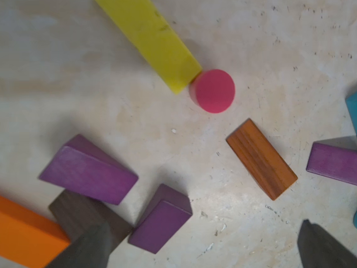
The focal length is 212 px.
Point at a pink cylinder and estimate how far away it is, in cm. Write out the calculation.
Position in the image: (215, 91)
Edges: (198, 75), (230, 105)
Size in pixels = √((230 - 198)² + (105 - 75)²) = 44 px
Physical size ≈ 3.1 cm
Depth = focal length × physical size / size in pixels = 212 × 3.1 / 44 = 14.9 cm
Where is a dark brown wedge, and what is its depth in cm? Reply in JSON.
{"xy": [85, 213], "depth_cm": 16.6}
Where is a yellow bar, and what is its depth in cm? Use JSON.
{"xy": [144, 26], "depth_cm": 14.5}
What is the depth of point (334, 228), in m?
0.236
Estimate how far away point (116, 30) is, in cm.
15.9
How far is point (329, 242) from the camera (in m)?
0.078
